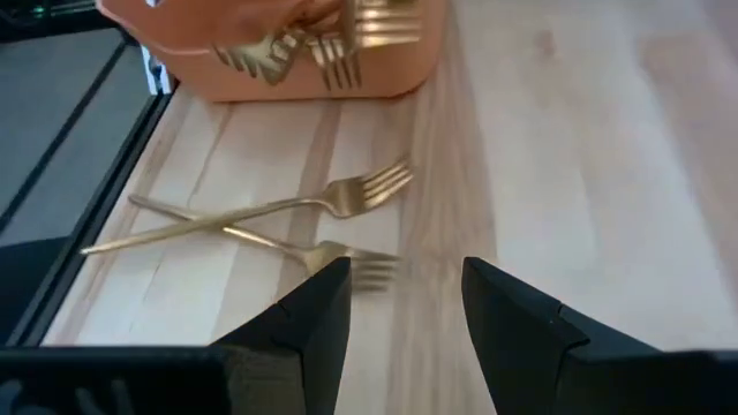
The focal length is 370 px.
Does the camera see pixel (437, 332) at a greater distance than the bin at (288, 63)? no
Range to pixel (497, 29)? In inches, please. I'd say 10.3 in.
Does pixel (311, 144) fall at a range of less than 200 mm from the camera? no
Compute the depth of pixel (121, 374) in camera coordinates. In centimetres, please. 3.4 cm, roughly.
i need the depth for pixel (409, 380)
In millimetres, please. Pixel (409, 380) sits about 154 mm away.
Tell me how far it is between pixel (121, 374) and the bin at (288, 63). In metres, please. Around 0.178 m.
